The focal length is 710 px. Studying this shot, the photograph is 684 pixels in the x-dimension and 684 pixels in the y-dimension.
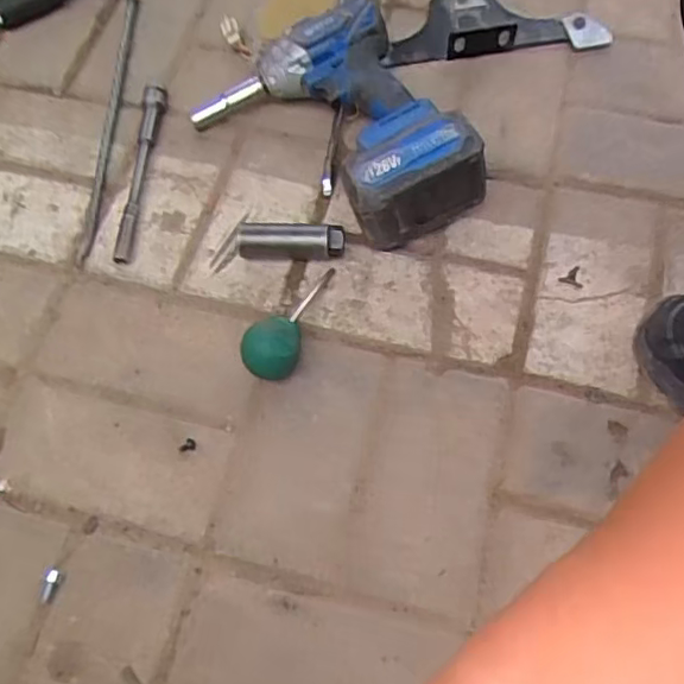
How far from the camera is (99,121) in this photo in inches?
26.87

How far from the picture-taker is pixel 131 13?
2.399 ft

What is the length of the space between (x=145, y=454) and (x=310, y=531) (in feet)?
0.47

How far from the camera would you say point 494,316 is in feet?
1.92

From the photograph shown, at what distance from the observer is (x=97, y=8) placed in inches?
29.97

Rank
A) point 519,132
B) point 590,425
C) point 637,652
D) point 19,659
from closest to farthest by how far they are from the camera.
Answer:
point 637,652 < point 19,659 < point 590,425 < point 519,132

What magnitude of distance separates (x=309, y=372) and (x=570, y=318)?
21.9 cm

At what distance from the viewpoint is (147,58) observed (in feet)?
2.37

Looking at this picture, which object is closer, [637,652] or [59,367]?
[637,652]

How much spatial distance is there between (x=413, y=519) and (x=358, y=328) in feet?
0.53

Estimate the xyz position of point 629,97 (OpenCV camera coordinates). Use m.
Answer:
(0.275, -0.233, 0.675)

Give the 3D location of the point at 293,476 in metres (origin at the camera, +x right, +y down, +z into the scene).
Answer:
(-0.037, 0.103, 0.542)

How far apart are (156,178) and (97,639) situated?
39.5cm

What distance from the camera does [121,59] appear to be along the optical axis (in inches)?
27.48

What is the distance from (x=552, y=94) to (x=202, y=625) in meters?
0.56

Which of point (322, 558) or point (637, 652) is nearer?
point (637, 652)

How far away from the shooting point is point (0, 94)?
71.3cm

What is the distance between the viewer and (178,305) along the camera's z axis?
602mm

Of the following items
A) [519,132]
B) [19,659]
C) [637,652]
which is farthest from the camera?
[519,132]

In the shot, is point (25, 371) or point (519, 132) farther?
point (519, 132)

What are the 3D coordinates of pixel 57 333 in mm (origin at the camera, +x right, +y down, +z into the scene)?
(-240, -8, 596)

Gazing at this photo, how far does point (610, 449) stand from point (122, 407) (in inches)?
15.04

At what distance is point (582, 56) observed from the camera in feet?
2.28
